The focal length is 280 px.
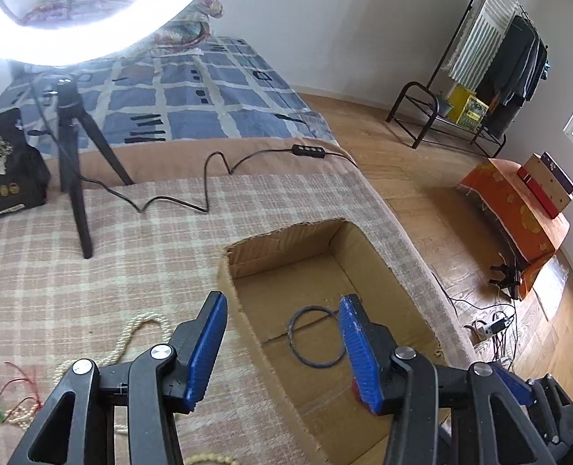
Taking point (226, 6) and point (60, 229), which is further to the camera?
point (226, 6)

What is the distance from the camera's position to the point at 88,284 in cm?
24.5

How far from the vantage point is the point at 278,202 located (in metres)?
0.41

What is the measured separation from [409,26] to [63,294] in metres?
2.20

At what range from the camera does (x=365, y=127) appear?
1.58 m

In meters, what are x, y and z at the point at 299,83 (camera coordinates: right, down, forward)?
(0.090, -0.955, 1.589)

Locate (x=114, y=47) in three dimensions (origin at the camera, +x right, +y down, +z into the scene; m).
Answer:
(-0.149, -0.160, 0.164)

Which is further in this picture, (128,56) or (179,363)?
(128,56)

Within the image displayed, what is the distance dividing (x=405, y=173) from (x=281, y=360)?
1327 millimetres

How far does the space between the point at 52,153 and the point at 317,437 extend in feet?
1.86

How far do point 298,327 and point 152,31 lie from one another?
324 millimetres

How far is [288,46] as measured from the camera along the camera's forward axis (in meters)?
1.35

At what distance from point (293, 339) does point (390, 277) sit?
5.14 inches

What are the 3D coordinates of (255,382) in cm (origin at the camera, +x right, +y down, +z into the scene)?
(-3.0, 14.8, 24.1)

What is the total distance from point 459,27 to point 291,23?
1.05 m

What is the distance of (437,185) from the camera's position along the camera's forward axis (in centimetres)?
138.8

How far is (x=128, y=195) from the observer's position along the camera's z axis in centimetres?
33.7

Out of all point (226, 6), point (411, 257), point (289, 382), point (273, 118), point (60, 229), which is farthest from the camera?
point (226, 6)

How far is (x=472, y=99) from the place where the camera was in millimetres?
1520

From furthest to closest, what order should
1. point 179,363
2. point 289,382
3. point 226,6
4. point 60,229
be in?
1. point 226,6
2. point 60,229
3. point 289,382
4. point 179,363

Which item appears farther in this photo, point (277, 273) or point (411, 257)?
point (411, 257)

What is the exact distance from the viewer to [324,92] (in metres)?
1.70

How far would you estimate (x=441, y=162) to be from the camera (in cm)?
165.1
